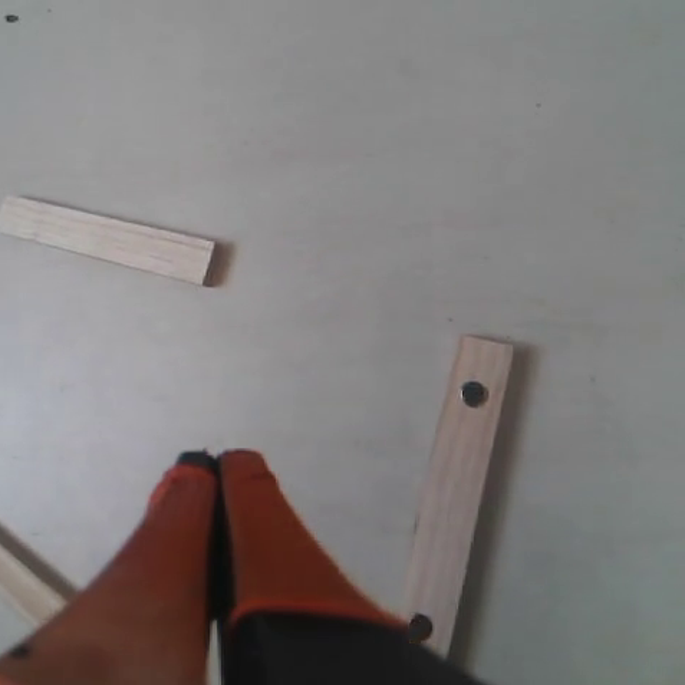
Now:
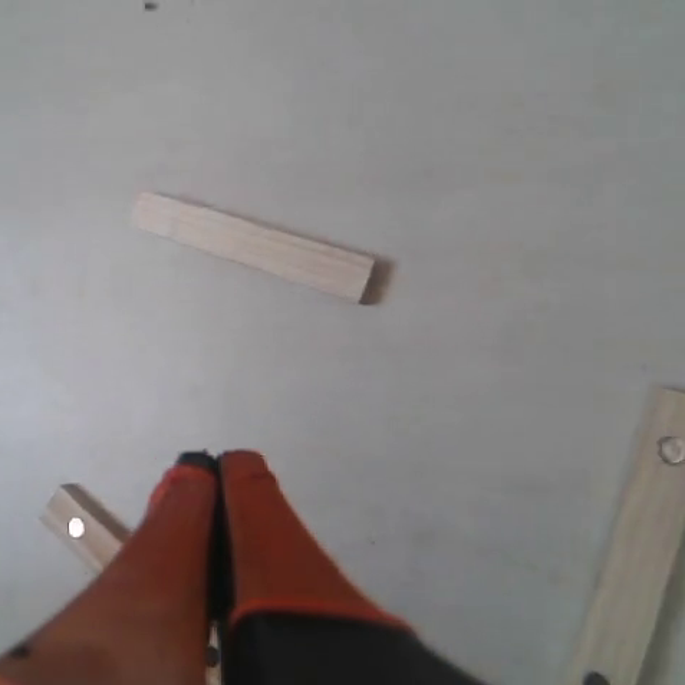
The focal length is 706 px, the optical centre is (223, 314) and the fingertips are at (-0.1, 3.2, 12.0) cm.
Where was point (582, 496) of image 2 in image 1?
[399, 446]
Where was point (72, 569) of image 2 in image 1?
out of view
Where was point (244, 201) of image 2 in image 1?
[101, 198]
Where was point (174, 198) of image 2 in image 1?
[37, 200]
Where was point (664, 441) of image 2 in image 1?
[467, 386]
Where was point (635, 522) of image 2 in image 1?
[446, 464]
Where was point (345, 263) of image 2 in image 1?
[190, 248]
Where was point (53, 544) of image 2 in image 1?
out of view
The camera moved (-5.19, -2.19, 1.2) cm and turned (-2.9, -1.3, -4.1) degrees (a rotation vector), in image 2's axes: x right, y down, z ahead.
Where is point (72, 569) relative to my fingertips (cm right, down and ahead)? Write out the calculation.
Same point in image 1: out of view, so can't triangulate
Depth by eye ≈ 30.7 cm
Right of the camera = (x - centre x) · depth / focal length = (72 - 223) · 30.7 / 706 = -6.6 cm
Down from the camera = (y - centre y) · depth / focal length = (569 - 314) · 30.7 / 706 = 11.1 cm
Offset = (right, down, depth) - fingertips = (-6.6, 11.1, 30.7) - (-0.1, 3.2, 12.0) = (-6.5, 7.9, 18.7) cm
Between the fingers? no
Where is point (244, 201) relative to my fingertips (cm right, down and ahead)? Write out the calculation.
Same point in image 1: (101, 198)
Lens distortion: small
Corrected for the turn = (101, 198) rotated by (2.9, 1.3, 4.1) degrees = (126, 154)
Disparity in x = 126 - 244 = -118 px
Pixels from centre = 126 - 223 = -97 px
Depth = (focal length · move right - pixels from centre · move ahead) / disparity = (706 · (-5.19) - (-97) · 1.2) / (-118) = (-3664.14 - (-116.4)) / (-118) = -3547.74 / (-118) = 30.1 cm
Right of the camera = (x - centre x) · depth / focal length = (244 - 223) · 30.1 / 706 = 0.9 cm
Down from the camera = (y - centre y) · depth / focal length = (201 - 314) · 30.1 / 706 = -4.8 cm
Offset = (right, down, depth) - fingertips = (0.9, -4.8, 30.1) - (-0.1, 3.2, 12.0) = (1.0, -8.0, 18.1) cm
Between the fingers? no
